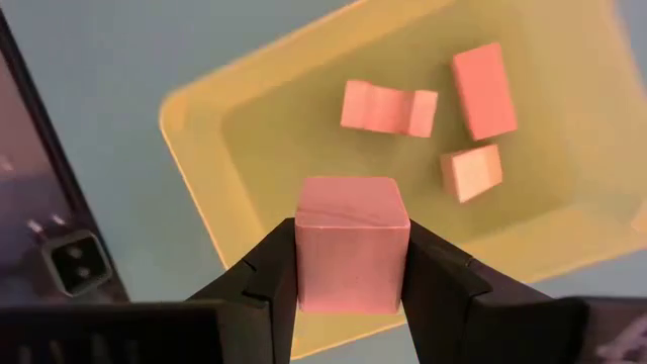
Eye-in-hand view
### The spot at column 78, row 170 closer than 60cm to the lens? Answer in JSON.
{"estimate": true}

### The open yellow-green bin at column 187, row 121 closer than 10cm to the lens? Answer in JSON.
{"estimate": false}

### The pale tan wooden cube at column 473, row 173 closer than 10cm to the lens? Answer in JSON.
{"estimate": false}

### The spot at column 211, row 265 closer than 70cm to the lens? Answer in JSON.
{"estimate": true}

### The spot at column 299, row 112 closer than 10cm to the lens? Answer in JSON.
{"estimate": false}

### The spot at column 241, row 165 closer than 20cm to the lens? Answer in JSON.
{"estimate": false}

